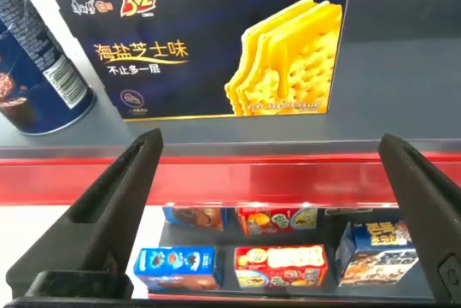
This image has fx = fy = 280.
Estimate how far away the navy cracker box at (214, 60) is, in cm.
18.9
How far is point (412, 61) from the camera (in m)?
0.241
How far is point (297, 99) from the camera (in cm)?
19.9
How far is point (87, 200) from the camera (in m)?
0.083
